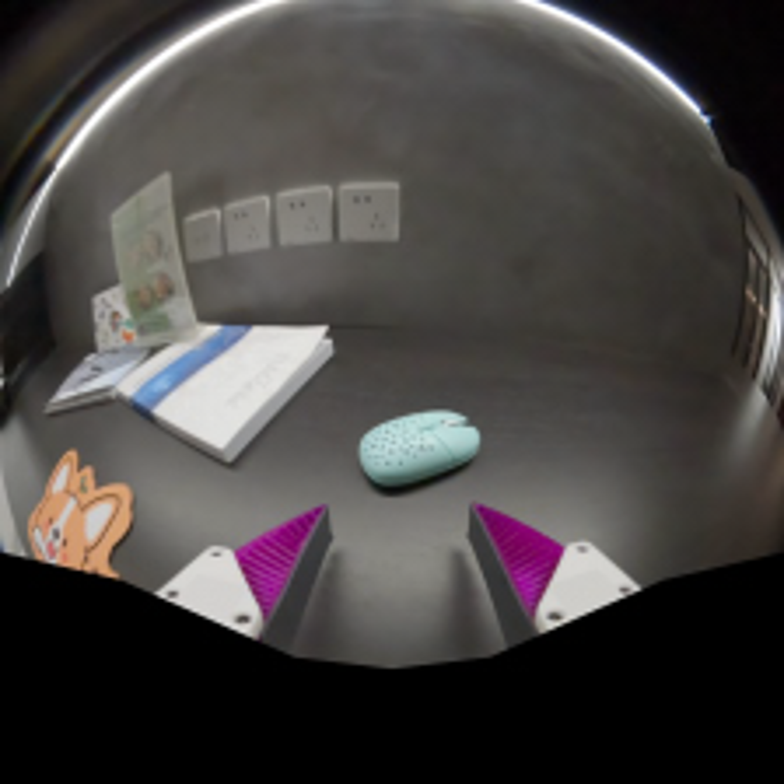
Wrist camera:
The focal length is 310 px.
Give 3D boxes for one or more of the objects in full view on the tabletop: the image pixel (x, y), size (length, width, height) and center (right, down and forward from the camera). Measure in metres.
- mint green computer mouse: [421, 446]; [0.098, 0.050, 0.033]; [0.024, 0.049, 0.253] m

